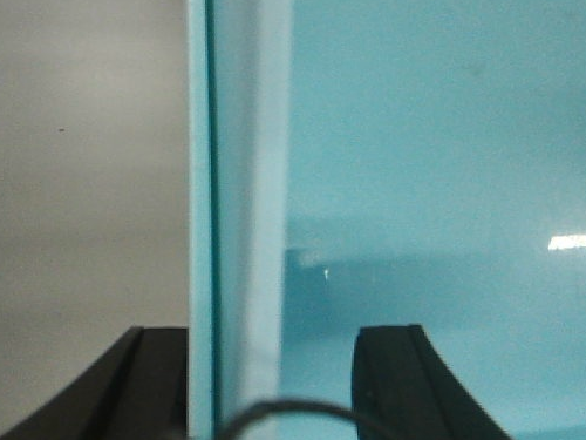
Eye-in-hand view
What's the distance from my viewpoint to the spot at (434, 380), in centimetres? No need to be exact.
9 cm.
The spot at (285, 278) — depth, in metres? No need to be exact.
0.20 m.
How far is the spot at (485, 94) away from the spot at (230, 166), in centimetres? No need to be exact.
12 cm.
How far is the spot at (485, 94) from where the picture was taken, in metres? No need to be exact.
0.19 m.
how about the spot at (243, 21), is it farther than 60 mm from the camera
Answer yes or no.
Yes.
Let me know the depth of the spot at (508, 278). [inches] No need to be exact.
8 in.
